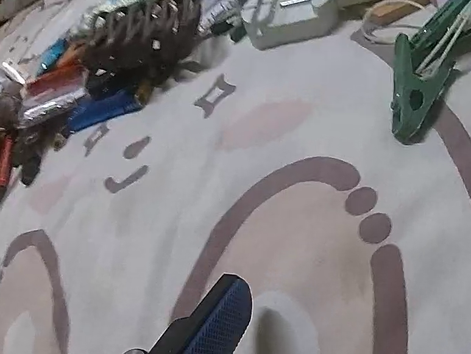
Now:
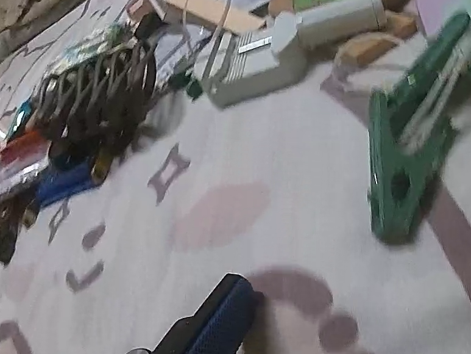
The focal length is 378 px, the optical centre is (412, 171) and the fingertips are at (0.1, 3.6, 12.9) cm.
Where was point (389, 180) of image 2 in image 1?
[408, 95]
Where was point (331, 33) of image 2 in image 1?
out of view
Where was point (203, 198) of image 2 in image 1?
[250, 111]
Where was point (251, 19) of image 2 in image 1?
out of view
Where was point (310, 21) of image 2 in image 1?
out of view
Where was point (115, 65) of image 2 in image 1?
[166, 8]
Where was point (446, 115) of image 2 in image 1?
[451, 58]
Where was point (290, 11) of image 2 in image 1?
out of view
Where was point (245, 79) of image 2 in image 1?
[287, 26]
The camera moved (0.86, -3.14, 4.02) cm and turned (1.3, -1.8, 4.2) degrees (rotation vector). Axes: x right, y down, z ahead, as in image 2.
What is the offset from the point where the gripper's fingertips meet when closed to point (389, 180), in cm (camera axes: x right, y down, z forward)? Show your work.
Same point in image 1: (408, 95)
Lens distortion: small
Corrected for the turn = (408, 95) rotated by (-1.3, 1.8, -4.2) degrees = (415, 104)
Shift in y = 104 − 180 = -76 px
Pixels from centre = 104 − 171 = -67 px
Depth = (focal length × move down − pixels from centre × move ahead) / shift = (378 × (-3.14) − (-67) × 4.02) / (-76) = (-1186.92 − (-269.34)) / (-76) = -917.58 / (-76) = 12.1 cm
Right of the camera = (x − centre x) × depth / focal length = (389 − 412) × 12.1 / 378 = -0.7 cm
Down from the camera = (y − centre y) × depth / focal length = (180 − 171) × 12.1 / 378 = 0.3 cm
Offset = (right, down, depth) − fingertips = (-0.7, 0.3, 12.1) − (0.1, 3.6, 12.9) = (-0.8, -3.3, -0.8) cm
Would the fingertips close on that exact spot? no
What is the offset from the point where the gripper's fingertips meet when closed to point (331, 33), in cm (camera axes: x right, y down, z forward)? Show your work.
Same point in image 1: out of view, so can't triangulate
Depth by eye ≈ 17.7 cm
Right of the camera ≈ -4.0 cm
Down from the camera ≈ -6.9 cm
Offset = (right, down, depth) − fingertips = (-4.0, -6.9, 17.7) − (0.1, 3.6, 12.9) = (-4.1, -10.5, 4.8) cm
Would the fingertips close on that exact spot? no
